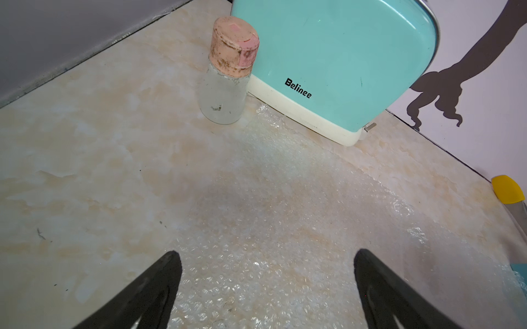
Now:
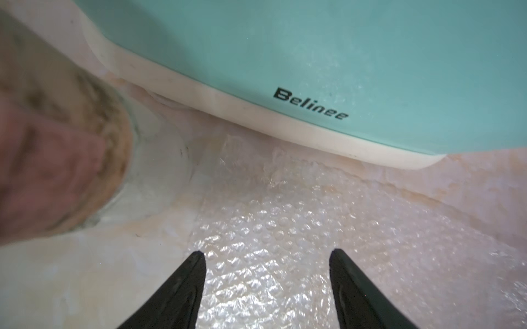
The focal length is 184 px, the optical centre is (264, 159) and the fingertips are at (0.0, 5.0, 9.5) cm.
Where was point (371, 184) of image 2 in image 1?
[326, 151]
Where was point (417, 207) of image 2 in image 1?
[349, 169]
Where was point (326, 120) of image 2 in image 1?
[302, 99]
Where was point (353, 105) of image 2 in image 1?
[315, 89]
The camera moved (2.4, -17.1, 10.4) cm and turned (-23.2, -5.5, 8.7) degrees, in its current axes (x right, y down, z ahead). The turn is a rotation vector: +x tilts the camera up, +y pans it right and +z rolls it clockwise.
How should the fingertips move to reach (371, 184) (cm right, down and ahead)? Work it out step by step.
Same point in image 1: (326, 151)
Lens distortion: small
Corrected for the turn = (326, 151) rotated by (23.2, 5.5, -8.7) degrees = (347, 56)
Disparity in y = 56 − 184 = -128 px
Pixels from centre = 56 − 159 = -103 px
Depth = (focal length × move down − pixels from centre × move ahead) / disparity = (184 × (-17.1) − (-103) × 10.4) / (-128) = (-3146.4 − (-1071.2)) / (-128) = -2075.2 / (-128) = 16.2 cm
Right of the camera = (x − centre x) × depth / focal length = (371 − 264) × 16.2 / 184 = 9.4 cm
Down from the camera = (y − centre y) × depth / focal length = (184 − 159) × 16.2 / 184 = 2.2 cm
Offset = (right, down, depth) − fingertips = (9.4, 2.2, 16.2) − (0.0, 5.0, 9.5) = (9.4, -2.8, 6.7) cm
If I closed now, would that point be between the fingertips? no
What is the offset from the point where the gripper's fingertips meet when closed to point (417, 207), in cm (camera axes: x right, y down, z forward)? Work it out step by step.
Same point in image 1: (349, 169)
Lens distortion: small
Corrected for the turn = (349, 169) rotated by (23.2, 5.5, -8.7) degrees = (374, 73)
Disparity in y = 73 − 207 = -134 px
Pixels from centre = 73 − 159 = -86 px
Depth = (focal length × move down − pixels from centre × move ahead) / disparity = (184 × (-17.1) − (-86) × 10.4) / (-134) = (-3146.4 − (-894.4)) / (-134) = -2252 / (-134) = 16.8 cm
Right of the camera ≈ 13.9 cm
Down from the camera ≈ 4.2 cm
Offset = (right, down, depth) − fingertips = (13.9, 4.2, 16.8) − (0.0, 5.0, 9.5) = (13.9, -0.8, 7.3) cm
If I closed now, would that point be between the fingertips? no
